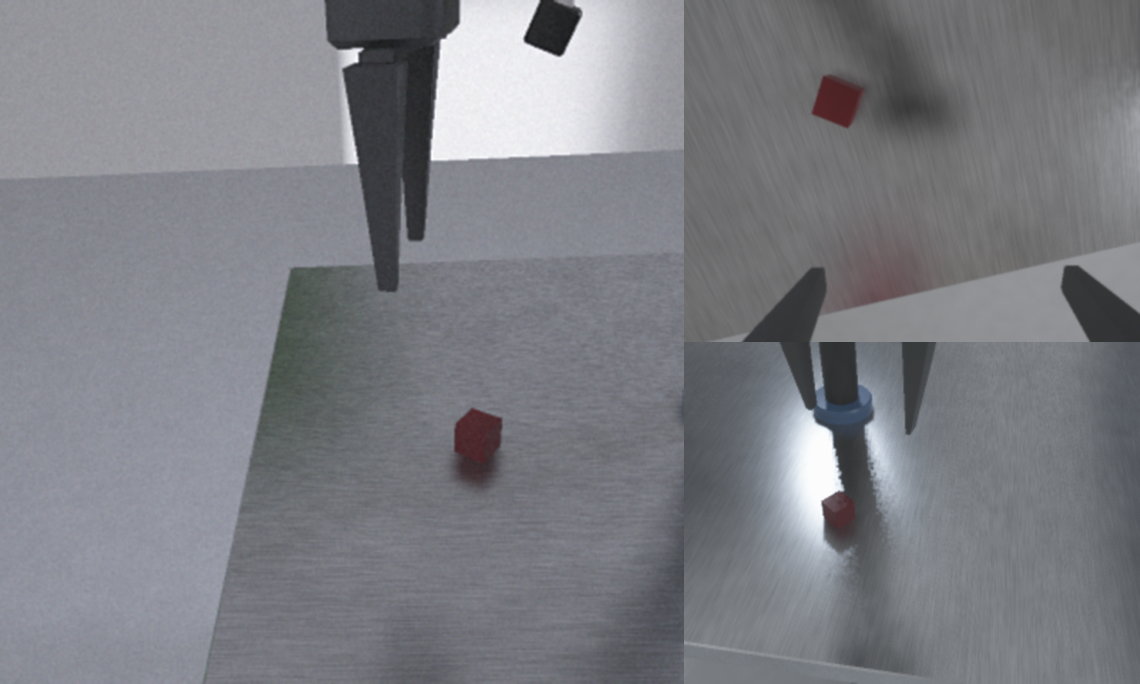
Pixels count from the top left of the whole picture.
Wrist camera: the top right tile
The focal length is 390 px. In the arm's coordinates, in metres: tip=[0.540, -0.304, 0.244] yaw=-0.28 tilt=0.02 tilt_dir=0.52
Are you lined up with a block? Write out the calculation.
Block: at (838, 100)
Where the gripper would land: (923, 157)
Gap right in the image ≈ -0.060 m
Gap up in the image ≈ 0.048 m
Image right, in the arm's axes = (cos(yaw), sin(yaw)) = (cos(-0.28), sin(-0.28)) = (0.961, -0.276)
Image up, in the arm's axes = (-sin(yaw), cos(yaw)) = (0.276, 0.961)
Move = gap right * image right + gap up * image up = -0.060 * (0.961, -0.276) + 0.048 * (0.276, 0.961) = (-0.044, 0.063) m
Goal = tip + move = (0.540, -0.304) + (-0.044, 0.063) = (0.496, -0.241) m
Length of the move = sqrt((-0.044)^2 + 0.063^2) = 0.077 m
Lined up (within 0.02 m)? 0.077 >= 0.02, so no
